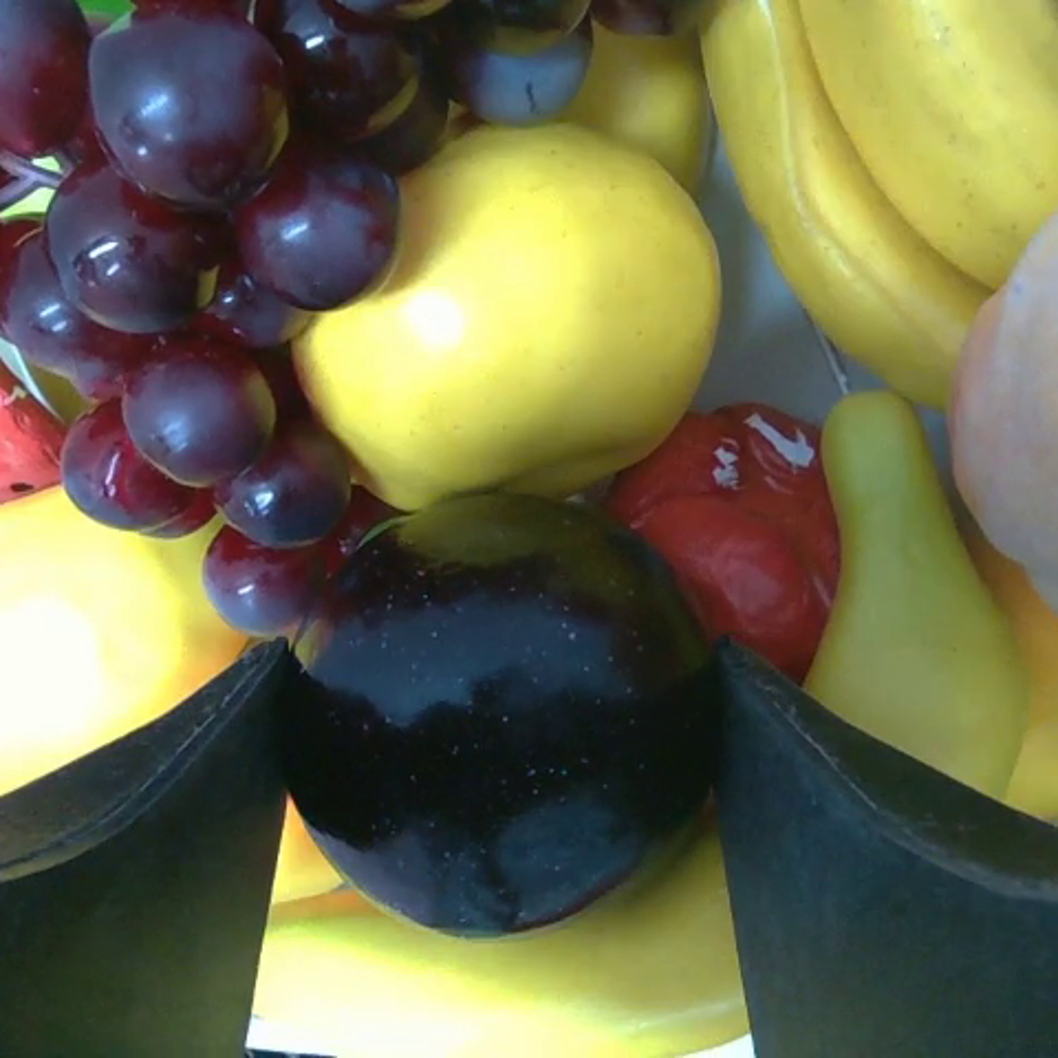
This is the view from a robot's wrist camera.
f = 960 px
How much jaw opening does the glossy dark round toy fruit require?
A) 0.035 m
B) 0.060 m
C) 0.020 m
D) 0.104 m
B) 0.060 m
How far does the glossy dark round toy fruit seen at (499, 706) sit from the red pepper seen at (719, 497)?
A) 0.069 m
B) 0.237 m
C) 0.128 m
A) 0.069 m
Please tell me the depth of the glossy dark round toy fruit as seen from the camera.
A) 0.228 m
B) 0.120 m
B) 0.120 m
